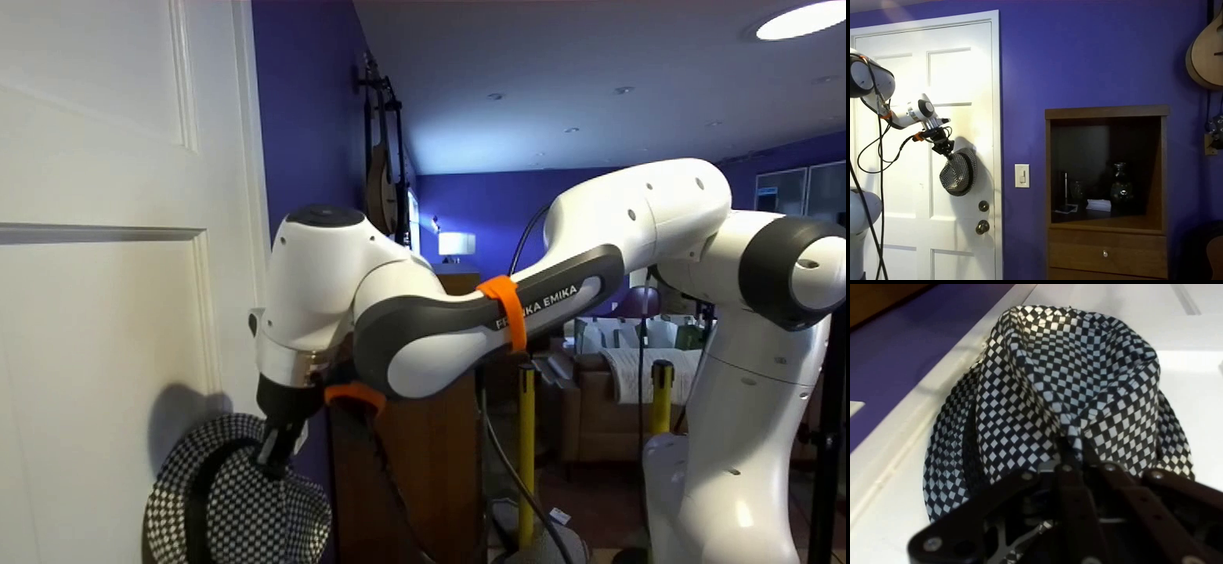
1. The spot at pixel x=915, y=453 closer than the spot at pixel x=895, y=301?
yep
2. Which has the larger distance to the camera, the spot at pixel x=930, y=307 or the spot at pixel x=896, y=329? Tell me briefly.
The spot at pixel x=930, y=307 is further.
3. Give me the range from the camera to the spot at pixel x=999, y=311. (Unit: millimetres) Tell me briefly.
675 millimeters.
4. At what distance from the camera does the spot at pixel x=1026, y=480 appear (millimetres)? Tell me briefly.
The spot at pixel x=1026, y=480 sits about 117 millimeters away.
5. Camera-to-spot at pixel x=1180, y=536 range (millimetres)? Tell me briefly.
It's roughly 80 millimeters from the lens.
